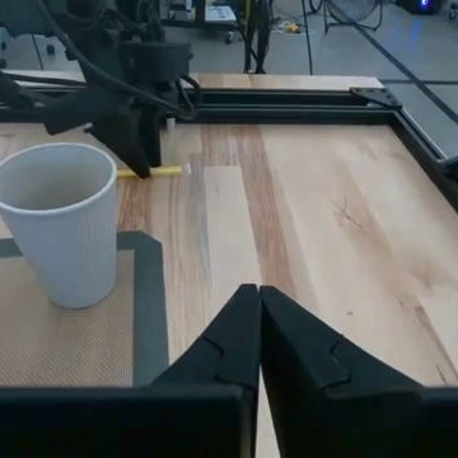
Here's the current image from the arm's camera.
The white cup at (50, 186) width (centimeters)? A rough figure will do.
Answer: 7 centimeters.
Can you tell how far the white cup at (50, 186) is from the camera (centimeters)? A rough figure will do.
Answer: 30 centimeters.
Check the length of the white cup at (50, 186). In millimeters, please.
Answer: 115 millimeters.
